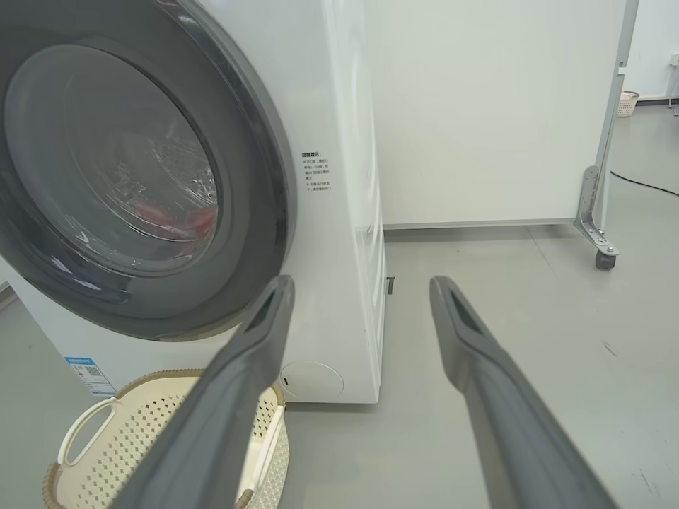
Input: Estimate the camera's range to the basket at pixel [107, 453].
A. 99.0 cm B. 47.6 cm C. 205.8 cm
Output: B
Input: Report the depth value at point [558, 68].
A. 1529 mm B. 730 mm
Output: B
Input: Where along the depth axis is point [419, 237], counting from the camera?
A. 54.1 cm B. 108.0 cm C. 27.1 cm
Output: B
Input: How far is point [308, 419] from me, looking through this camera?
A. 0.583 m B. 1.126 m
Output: A
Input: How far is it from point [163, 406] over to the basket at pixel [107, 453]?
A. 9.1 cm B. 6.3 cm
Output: A
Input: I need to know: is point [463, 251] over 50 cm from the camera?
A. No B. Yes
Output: B
